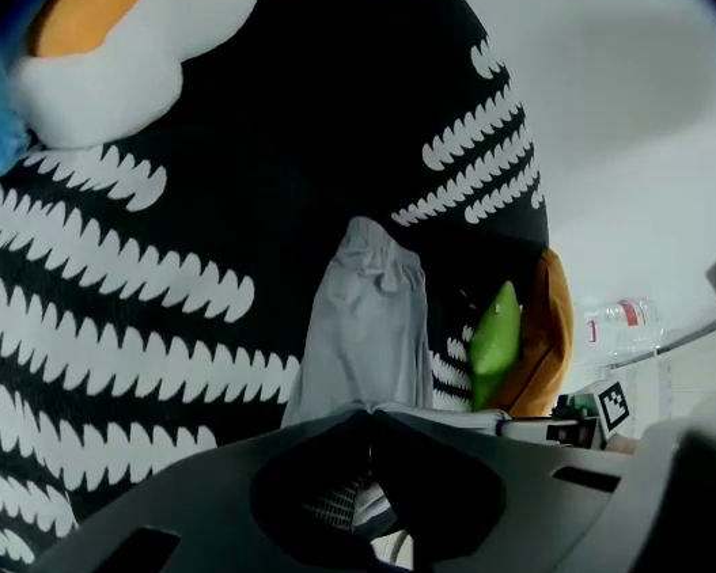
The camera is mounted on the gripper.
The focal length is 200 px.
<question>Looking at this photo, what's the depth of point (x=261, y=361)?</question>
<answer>17.7 cm</answer>
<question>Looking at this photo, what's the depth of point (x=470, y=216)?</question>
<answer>34.2 cm</answer>
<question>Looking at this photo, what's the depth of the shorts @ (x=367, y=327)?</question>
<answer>26.1 cm</answer>
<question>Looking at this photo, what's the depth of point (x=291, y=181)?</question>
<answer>24.2 cm</answer>
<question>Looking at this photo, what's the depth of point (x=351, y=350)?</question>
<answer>23.4 cm</answer>
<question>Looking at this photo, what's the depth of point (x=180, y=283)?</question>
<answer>13.9 cm</answer>
